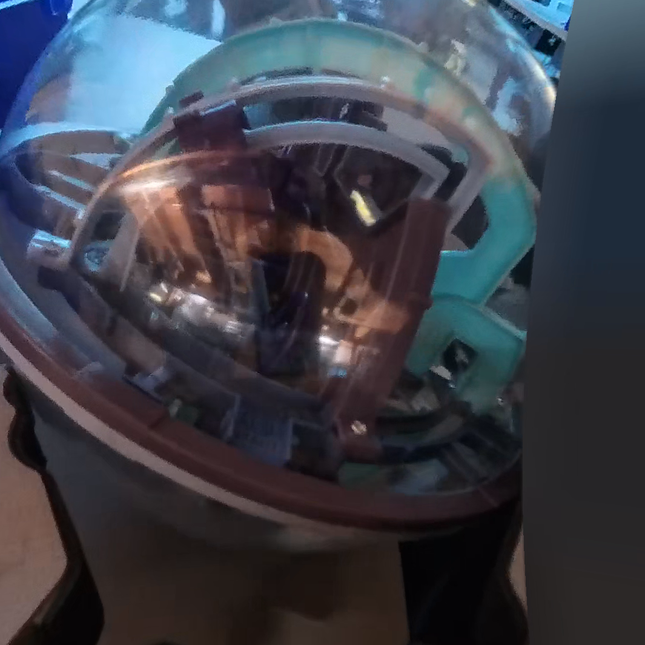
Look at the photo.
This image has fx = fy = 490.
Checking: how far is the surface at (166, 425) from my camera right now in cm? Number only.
7.6
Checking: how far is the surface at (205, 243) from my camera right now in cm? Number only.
8.7
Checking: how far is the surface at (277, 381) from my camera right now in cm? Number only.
8.3
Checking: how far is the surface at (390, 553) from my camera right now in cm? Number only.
19.0
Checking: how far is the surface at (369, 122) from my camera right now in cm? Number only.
9.6
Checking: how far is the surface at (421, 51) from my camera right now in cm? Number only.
10.6
